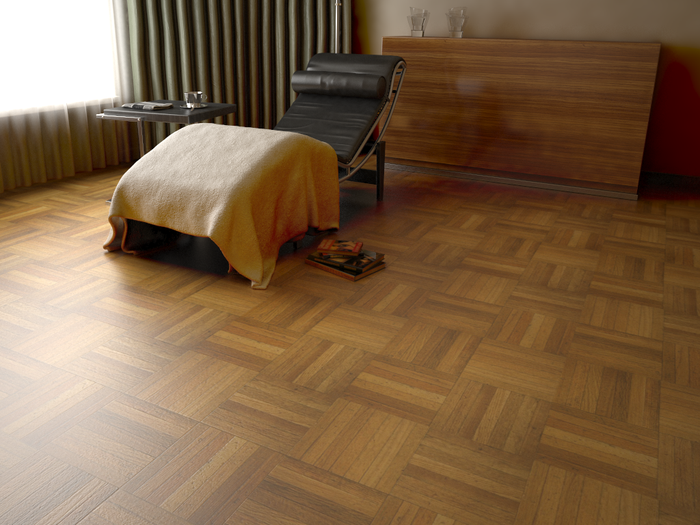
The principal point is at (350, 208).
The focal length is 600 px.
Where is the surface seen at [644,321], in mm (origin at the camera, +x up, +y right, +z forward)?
(-394, 1024, 2095)

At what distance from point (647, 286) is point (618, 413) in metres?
0.95

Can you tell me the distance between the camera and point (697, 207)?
136 inches

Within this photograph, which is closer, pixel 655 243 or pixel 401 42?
pixel 655 243

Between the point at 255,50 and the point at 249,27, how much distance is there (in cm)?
16

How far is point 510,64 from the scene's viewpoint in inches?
146

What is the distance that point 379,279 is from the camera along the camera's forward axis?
2.40 metres

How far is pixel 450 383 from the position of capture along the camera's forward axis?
1.71 metres

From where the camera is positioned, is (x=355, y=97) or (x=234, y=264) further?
(x=355, y=97)

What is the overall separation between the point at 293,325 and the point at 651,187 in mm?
2867

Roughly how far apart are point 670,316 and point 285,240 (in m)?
1.51

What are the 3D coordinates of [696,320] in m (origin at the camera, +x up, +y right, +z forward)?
(-0.39, 1.21, 2.11)

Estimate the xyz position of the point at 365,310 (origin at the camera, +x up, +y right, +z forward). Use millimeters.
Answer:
(-362, 55, 2145)

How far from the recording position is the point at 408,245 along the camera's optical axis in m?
2.79

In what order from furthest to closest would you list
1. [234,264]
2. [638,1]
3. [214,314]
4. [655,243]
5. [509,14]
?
[509,14], [638,1], [655,243], [234,264], [214,314]

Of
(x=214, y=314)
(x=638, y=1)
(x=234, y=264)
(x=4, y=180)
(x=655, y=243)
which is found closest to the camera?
(x=214, y=314)

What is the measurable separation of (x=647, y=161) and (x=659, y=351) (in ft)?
7.60

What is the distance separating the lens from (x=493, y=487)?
1.33 meters

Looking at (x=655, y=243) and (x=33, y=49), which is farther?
(x=33, y=49)

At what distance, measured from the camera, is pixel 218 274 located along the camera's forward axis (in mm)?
2425

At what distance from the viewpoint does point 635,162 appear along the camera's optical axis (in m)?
3.52

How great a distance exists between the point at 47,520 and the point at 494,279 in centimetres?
172

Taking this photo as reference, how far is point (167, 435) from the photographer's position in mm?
1476
